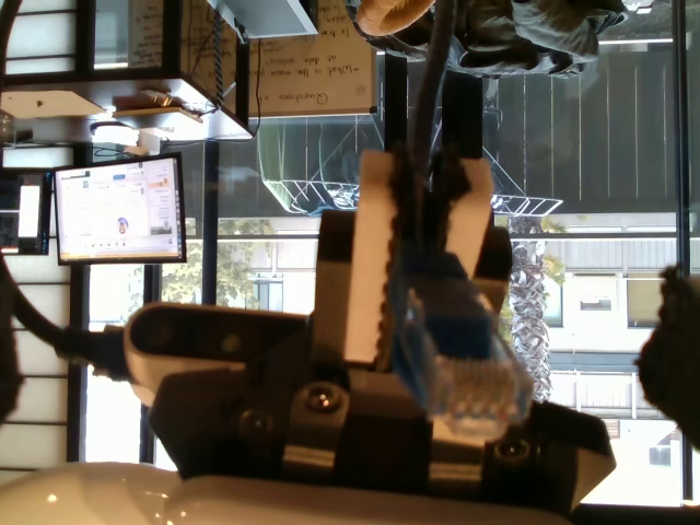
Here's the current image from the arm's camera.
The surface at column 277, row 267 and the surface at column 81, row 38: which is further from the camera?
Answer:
the surface at column 277, row 267
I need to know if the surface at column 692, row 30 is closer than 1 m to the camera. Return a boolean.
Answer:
false
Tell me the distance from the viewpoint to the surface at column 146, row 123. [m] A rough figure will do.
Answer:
~1.9 m
